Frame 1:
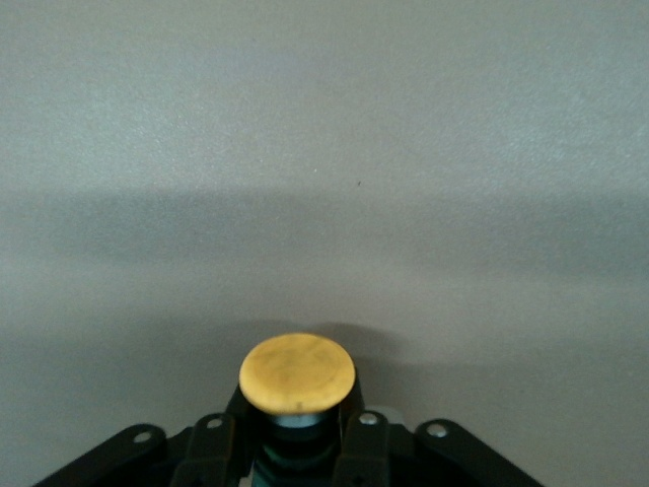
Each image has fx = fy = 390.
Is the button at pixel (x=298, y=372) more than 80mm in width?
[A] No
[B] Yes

A

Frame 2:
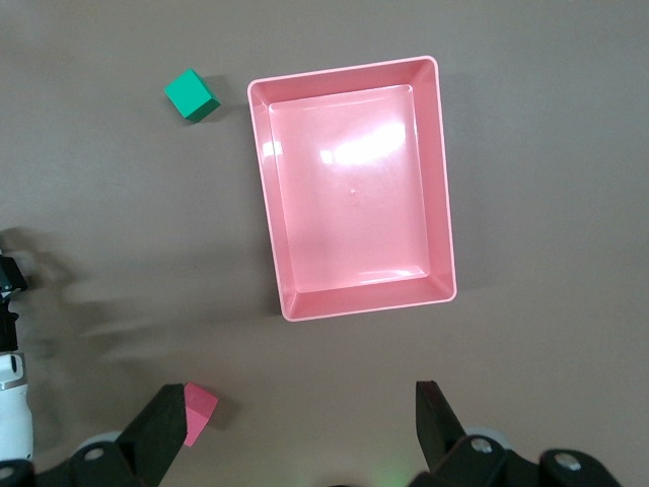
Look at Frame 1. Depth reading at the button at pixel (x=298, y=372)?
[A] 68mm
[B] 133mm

B

